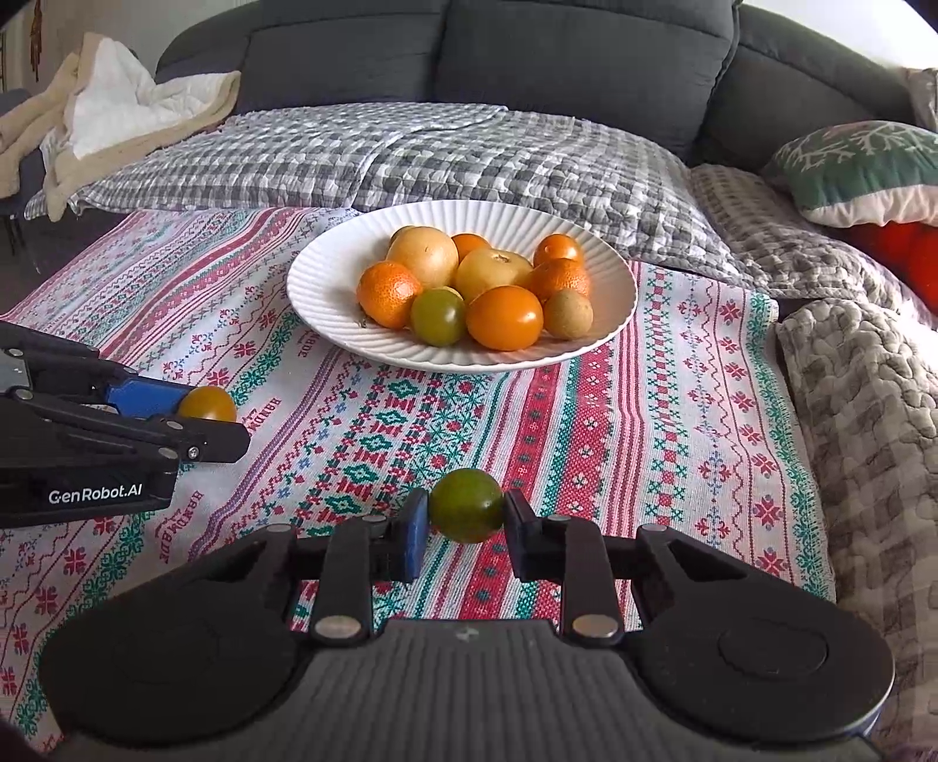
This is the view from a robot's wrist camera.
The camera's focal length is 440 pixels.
In the photo, is the white ribbed plate seen at (323,276) right or left of the greener tomato seen at (467,501)?
left
Measured from the white ribbed plate seen at (323,276), is the greener tomato seen at (467,501) up or down in the camera frame?
down
With respect to the image's vertical axis, is the orange-yellow tomato seen at (506,316) displaced down or up from the greener tomato seen at (467,501)?
up
Would the gripper, opening to 0.02 m, be wide enough for the orange-yellow tomato seen at (506,316)? True or false?
false
left or right: which way does the white ribbed plate seen at (323,276) go to reach the orange-yellow tomato seen at (506,316)?
right
Destination is the white ribbed plate seen at (323,276). Moving the greener tomato seen at (467,501) there: closer to the camera or farther from the camera?
farther
Measured from the camera, is the orange-yellow tomato seen at (506,316) closer or farther than the greener tomato seen at (467,501)?
farther
